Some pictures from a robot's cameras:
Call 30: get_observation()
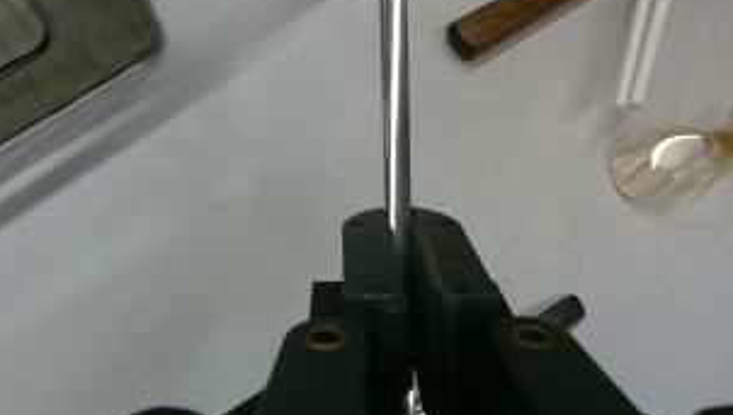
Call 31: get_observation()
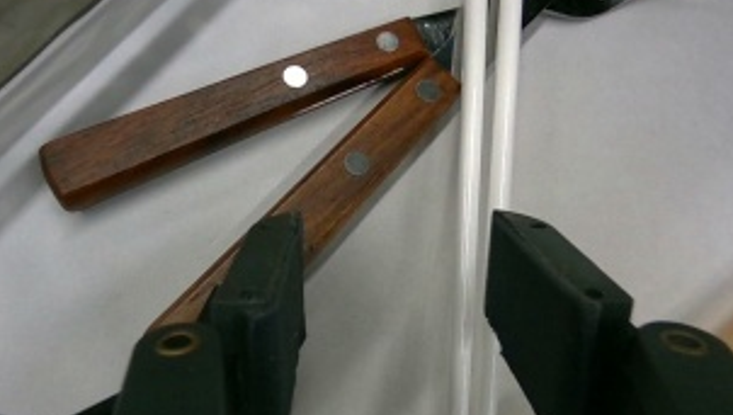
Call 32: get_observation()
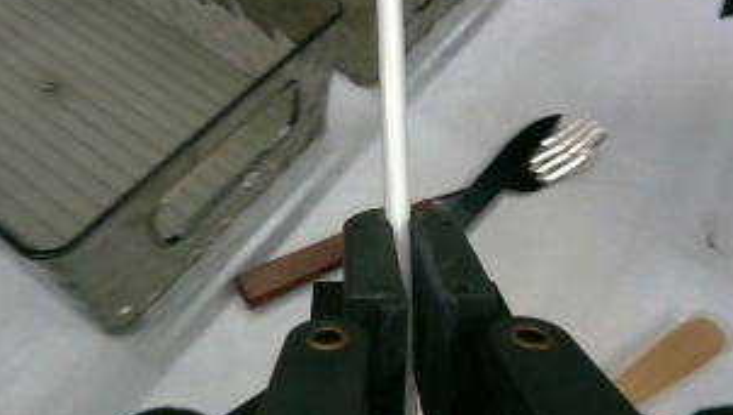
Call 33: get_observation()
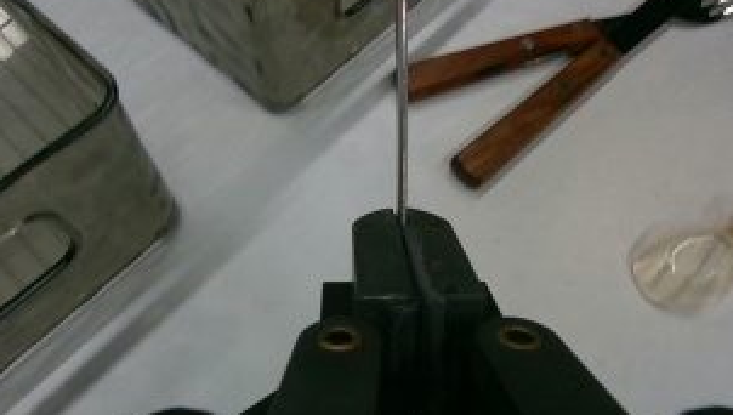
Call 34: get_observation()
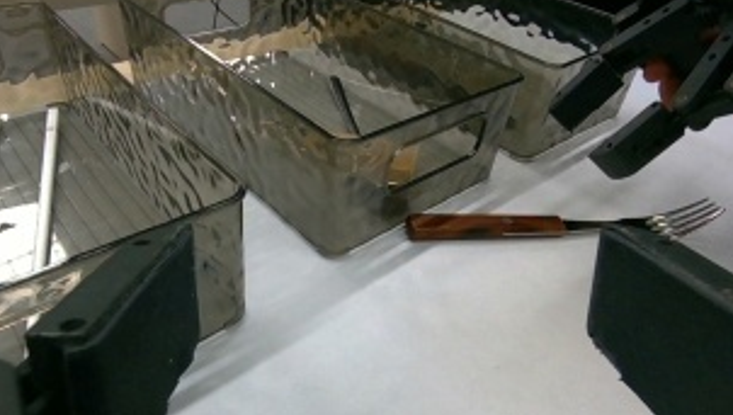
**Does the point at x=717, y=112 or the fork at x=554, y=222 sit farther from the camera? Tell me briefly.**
The fork at x=554, y=222 is the farther one.

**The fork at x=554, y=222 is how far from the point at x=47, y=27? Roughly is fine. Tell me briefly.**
~359 millimeters

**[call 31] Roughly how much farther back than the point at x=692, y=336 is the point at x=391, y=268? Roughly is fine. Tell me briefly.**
64 millimeters.

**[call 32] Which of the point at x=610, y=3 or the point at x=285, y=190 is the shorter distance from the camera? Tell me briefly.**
The point at x=285, y=190, by the look of it.

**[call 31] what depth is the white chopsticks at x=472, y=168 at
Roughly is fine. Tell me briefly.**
The camera is 140 millimeters from the white chopsticks at x=472, y=168.

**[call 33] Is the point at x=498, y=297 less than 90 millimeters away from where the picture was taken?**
no

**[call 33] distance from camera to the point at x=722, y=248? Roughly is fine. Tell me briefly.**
Maybe 207 millimeters.

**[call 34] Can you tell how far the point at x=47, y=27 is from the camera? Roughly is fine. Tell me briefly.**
Roughly 353 millimeters.

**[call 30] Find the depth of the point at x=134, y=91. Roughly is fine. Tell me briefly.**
It's about 191 millimeters away.

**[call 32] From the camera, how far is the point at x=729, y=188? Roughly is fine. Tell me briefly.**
Looks like 298 millimeters.

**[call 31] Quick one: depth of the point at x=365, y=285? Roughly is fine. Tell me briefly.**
About 130 millimeters.

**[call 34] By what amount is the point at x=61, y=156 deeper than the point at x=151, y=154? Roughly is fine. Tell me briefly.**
It's 57 millimeters deeper.

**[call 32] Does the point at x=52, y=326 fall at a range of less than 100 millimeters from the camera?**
no

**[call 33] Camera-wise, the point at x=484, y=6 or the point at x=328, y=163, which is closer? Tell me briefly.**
The point at x=328, y=163 sits closer.

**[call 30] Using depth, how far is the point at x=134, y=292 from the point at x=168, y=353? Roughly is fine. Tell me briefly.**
Roughly 23 millimeters in a straight line.

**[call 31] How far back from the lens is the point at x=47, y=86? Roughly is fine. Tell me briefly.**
Looks like 129 millimeters.

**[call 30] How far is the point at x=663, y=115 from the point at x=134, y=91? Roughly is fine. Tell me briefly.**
My estimate is 204 millimeters.

